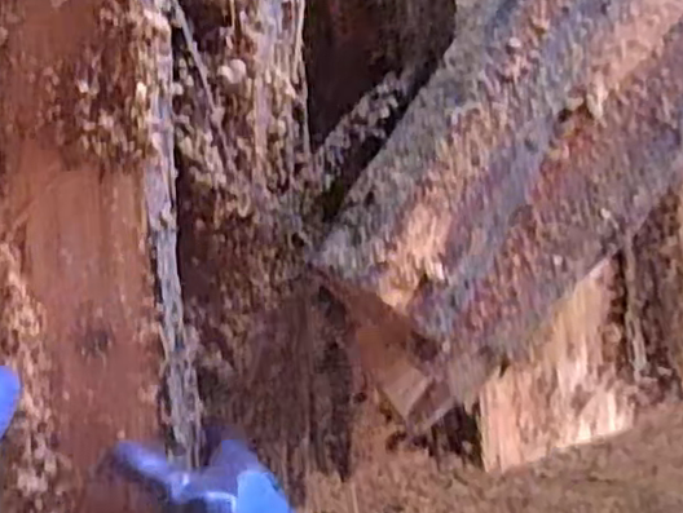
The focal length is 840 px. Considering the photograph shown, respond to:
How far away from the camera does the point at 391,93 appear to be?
630 millimetres

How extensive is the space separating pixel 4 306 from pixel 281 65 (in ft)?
0.83

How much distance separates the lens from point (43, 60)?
487 millimetres

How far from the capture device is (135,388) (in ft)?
1.69

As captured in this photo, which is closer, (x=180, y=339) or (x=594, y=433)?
(x=180, y=339)

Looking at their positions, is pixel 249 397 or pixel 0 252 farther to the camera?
pixel 249 397

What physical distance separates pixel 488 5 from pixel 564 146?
0.12 metres

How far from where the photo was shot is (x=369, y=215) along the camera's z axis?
1.859 ft

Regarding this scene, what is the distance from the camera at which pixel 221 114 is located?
1.860ft

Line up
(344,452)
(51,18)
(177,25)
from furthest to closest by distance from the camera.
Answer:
(344,452)
(177,25)
(51,18)

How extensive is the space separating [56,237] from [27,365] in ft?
0.27

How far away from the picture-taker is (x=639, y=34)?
66.0 centimetres

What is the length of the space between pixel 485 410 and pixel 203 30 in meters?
0.35

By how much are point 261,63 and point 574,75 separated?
22.5 centimetres

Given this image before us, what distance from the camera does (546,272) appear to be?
0.61m

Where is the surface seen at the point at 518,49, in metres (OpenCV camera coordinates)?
(0.120, -0.146, 0.610)

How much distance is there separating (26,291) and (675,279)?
0.54 metres

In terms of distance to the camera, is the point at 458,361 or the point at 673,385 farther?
the point at 673,385

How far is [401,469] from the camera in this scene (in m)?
1.17

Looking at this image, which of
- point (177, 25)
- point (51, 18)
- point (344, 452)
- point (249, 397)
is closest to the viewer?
point (51, 18)

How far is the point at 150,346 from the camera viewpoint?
0.51 metres

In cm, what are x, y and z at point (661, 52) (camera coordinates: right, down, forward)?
(23.1, -15.2, 66.2)

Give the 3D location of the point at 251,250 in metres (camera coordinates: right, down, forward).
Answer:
(-0.064, -0.005, 0.587)
